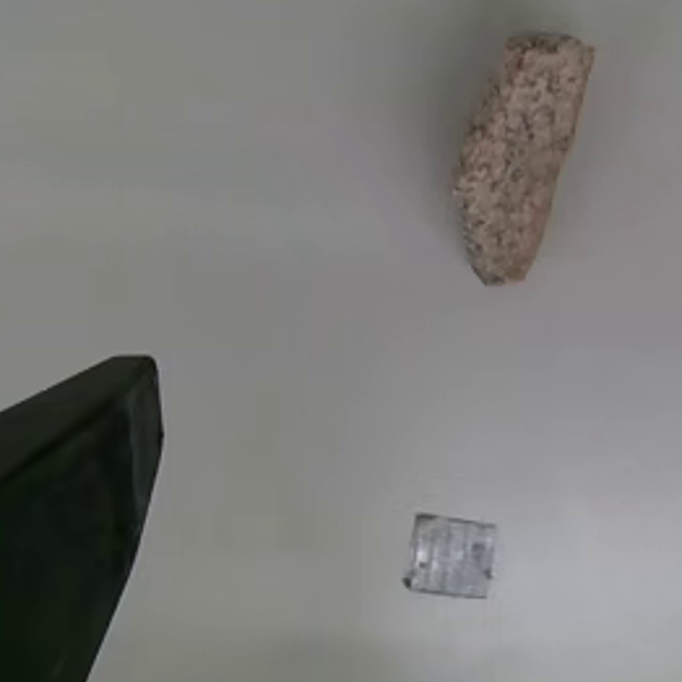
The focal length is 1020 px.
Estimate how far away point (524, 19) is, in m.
0.280
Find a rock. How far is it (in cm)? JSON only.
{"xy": [521, 126], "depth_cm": 24.9}
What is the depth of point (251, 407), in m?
0.295
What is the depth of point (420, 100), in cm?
28.3
